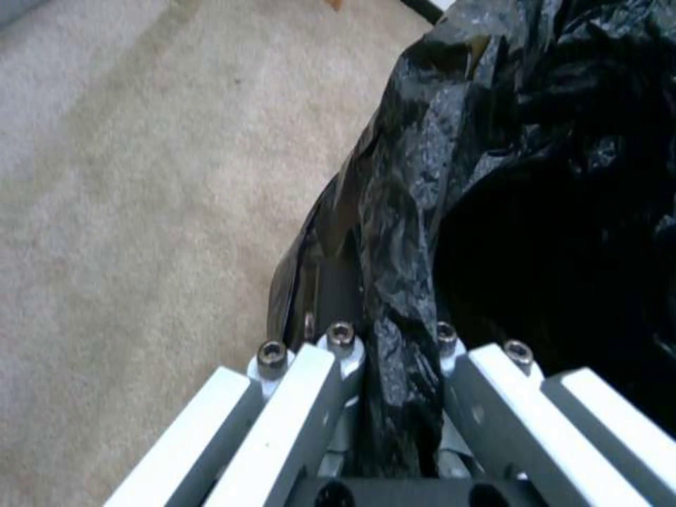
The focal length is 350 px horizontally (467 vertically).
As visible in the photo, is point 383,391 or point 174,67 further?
point 174,67

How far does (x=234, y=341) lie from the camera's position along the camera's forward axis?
41.2 centimetres

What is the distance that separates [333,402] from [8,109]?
1.806 feet

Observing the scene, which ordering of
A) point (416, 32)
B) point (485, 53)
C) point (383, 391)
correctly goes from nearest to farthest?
1. point (383, 391)
2. point (485, 53)
3. point (416, 32)

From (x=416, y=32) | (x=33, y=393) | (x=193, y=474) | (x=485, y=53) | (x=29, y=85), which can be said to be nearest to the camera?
(x=193, y=474)

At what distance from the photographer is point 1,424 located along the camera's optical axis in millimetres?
293

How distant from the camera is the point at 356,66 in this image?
858 mm

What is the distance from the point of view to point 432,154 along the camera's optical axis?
0.10 metres

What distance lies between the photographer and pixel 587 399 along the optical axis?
7.2cm

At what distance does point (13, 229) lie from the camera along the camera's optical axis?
1.193 feet

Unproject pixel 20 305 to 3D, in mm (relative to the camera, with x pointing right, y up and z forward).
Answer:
(-316, -41, 336)

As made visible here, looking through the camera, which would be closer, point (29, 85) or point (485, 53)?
point (485, 53)

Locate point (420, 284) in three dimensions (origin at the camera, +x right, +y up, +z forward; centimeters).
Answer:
(2.1, -0.7, 9.1)

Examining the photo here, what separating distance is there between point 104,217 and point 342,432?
0.43 m

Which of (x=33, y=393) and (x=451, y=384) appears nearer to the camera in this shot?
(x=451, y=384)

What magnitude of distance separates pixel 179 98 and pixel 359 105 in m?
0.38

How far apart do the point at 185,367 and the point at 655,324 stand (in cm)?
39.9

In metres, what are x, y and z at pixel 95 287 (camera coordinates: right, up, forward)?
(-0.267, -0.030, 0.373)

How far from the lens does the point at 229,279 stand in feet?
1.46

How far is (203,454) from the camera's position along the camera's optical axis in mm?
65

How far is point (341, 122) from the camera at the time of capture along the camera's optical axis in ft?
2.35

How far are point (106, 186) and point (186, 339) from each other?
0.617ft

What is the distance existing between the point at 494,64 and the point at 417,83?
0.03 m
